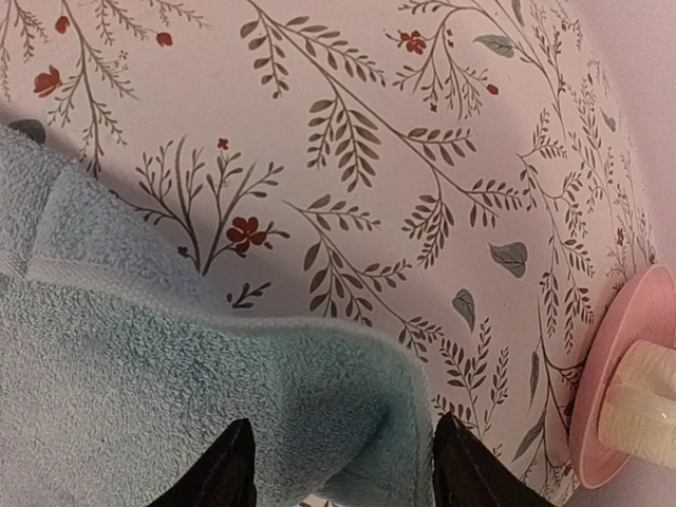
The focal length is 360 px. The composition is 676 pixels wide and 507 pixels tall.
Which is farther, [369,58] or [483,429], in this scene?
[483,429]

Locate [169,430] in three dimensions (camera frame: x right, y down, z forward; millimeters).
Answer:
(-58, 61, 103)

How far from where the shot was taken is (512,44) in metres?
0.169

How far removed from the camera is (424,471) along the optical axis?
0.090 metres

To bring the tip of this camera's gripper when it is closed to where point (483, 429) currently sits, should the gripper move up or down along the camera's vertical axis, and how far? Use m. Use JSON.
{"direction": "down", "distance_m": 0.048}

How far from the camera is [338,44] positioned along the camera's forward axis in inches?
5.15

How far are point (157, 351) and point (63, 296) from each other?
1.45 inches

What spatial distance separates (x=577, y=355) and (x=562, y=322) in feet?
0.129

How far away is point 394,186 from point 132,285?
10.4 cm

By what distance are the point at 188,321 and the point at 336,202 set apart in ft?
0.224

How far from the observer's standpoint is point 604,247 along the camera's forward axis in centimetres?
21.4

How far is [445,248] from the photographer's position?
155mm

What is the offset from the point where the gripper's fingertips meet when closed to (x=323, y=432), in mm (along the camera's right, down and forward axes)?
(-7, 13, 25)

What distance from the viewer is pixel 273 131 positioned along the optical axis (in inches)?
4.88

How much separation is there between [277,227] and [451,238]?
0.078 m

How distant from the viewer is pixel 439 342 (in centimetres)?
15.8

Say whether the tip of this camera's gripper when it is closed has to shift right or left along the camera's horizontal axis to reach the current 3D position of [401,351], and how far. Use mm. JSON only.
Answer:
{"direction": "right", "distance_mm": 25}

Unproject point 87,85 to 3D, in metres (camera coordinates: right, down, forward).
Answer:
(-0.090, -0.059, 0.096)

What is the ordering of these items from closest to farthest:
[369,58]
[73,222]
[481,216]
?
[73,222] < [369,58] < [481,216]

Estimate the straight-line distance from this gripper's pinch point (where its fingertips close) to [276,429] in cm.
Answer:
3.5

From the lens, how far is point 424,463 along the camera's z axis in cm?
9.2

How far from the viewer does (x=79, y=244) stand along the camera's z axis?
88 mm

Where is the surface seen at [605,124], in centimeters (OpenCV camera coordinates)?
(20.4, -9.7, 21.2)

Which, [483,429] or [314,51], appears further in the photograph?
[483,429]

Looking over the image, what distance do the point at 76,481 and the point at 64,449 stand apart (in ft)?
0.044

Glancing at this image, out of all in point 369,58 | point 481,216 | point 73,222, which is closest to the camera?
point 73,222
